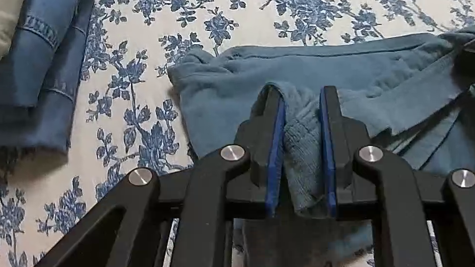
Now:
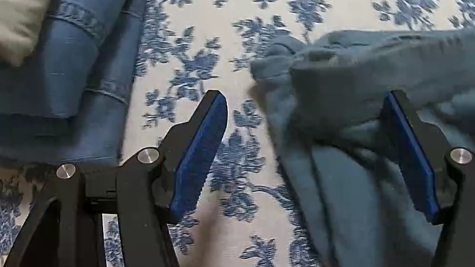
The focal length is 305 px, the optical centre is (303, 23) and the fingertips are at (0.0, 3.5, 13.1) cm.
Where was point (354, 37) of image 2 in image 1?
[253, 50]
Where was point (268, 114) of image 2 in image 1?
[181, 109]
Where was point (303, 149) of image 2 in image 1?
[209, 138]
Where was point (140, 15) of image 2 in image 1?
[84, 30]
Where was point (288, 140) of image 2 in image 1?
[196, 130]
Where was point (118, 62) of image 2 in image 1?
[67, 67]
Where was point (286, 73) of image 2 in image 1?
[193, 75]
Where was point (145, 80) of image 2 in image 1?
[88, 84]
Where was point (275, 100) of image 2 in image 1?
[185, 97]
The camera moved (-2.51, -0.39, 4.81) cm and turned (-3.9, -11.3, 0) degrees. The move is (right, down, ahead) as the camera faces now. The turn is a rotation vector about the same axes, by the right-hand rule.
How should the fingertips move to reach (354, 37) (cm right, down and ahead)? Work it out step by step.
In image 1: (253, 50)
Lens distortion: small
With the camera's turn undone = (253, 50) rotated by (3.9, 11.3, 0) degrees = (314, 29)
Disparity in x = 314 - 354 = -40 px
Pixels from centre = 314 - 303 = 11 px
Depth = (focal length × move right - pixels from centre × move ahead) / disparity = (305 × (-2.51) - 11 × 4.81) / (-40) = (-765.55 - 52.91) / (-40) = -818.46 / (-40) = 20.5 cm
Right of the camera = (x - centre x) × depth / focal length = (354 - 303) × 20.5 / 305 = 3.4 cm
Down from the camera = (y - centre y) × depth / focal length = (37 - 23) × 20.5 / 305 = 0.9 cm
Offset = (right, down, depth) - fingertips = (3.4, 0.9, 20.5) - (0.0, 3.5, 13.1) = (3.4, -2.6, 7.4) cm
Between the fingers? no
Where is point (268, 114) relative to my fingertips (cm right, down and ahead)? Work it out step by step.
In image 1: (181, 109)
Lens distortion: too large to triangulate
Depth by eye ≈ 15.9 cm
Right of the camera ≈ -1.9 cm
Down from the camera ≈ 4.9 cm
Offset = (right, down, depth) - fingertips = (-1.9, 4.9, 15.9) - (0.0, 3.5, 13.1) = (-1.9, 1.4, 2.8) cm
Between the fingers? no
